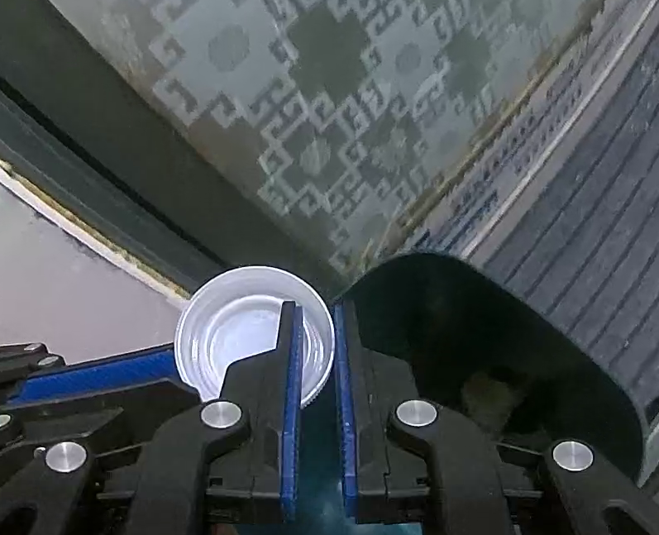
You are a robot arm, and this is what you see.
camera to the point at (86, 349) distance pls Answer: 30 centimeters
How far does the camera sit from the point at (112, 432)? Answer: 10 centimeters
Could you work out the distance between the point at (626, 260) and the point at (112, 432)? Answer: 57 centimeters
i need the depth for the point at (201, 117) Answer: 31 centimeters
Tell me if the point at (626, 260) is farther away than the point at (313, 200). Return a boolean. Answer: true
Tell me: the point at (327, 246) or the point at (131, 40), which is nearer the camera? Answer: the point at (131, 40)
